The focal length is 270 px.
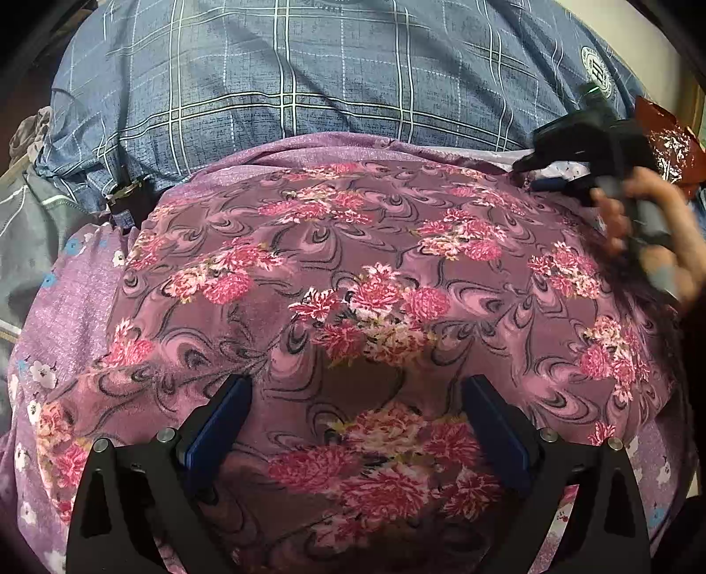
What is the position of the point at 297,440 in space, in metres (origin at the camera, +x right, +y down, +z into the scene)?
(-0.021, 0.051, 0.090)

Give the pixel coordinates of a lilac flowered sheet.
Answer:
(66, 304)

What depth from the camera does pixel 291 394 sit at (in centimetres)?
10.1

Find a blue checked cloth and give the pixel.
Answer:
[287, 88]

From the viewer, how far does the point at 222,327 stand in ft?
0.383

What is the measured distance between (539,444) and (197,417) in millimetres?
105

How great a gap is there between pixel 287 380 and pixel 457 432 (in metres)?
0.071

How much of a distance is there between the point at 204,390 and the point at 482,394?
0.359 feet

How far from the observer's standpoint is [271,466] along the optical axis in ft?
0.267

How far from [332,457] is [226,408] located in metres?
0.041

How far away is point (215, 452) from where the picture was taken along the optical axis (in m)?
0.069

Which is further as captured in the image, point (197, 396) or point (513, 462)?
point (197, 396)

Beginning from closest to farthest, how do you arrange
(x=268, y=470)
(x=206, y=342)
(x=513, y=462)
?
1. (x=513, y=462)
2. (x=268, y=470)
3. (x=206, y=342)

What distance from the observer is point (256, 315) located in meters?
0.121

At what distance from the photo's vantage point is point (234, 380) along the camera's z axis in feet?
0.305

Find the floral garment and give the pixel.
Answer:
[379,282]

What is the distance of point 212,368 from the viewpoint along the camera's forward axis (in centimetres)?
10.4

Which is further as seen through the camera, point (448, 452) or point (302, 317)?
point (302, 317)

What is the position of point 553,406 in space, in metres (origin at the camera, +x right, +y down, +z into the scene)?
(0.091, 0.048, 0.094)

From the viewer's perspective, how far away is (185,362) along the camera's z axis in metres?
0.104
